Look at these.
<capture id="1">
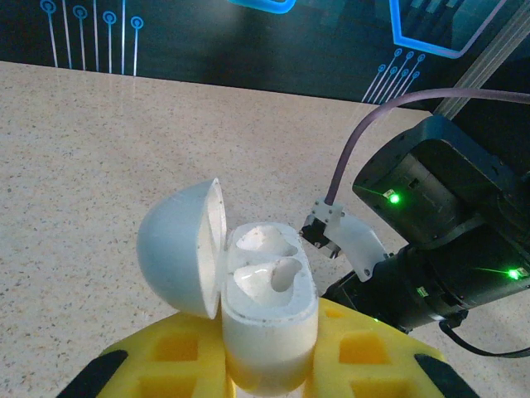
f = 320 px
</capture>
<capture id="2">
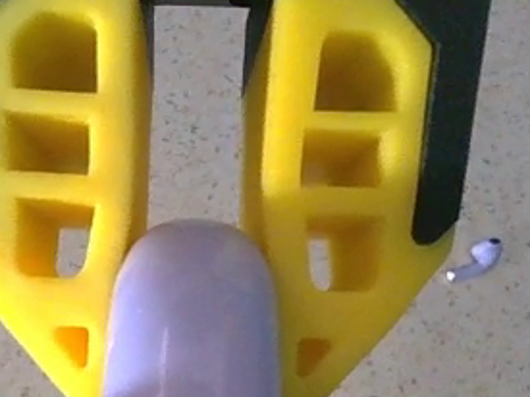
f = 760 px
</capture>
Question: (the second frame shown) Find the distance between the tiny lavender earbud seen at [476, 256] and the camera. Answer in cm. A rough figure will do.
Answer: 40

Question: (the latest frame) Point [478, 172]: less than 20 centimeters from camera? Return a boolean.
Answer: false

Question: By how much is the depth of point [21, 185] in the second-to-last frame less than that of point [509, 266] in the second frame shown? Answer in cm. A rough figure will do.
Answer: 7

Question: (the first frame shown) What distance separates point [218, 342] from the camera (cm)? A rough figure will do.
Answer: 7

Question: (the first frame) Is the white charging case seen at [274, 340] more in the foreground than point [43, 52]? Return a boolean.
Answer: true

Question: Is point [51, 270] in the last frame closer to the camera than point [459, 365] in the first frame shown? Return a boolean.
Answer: true

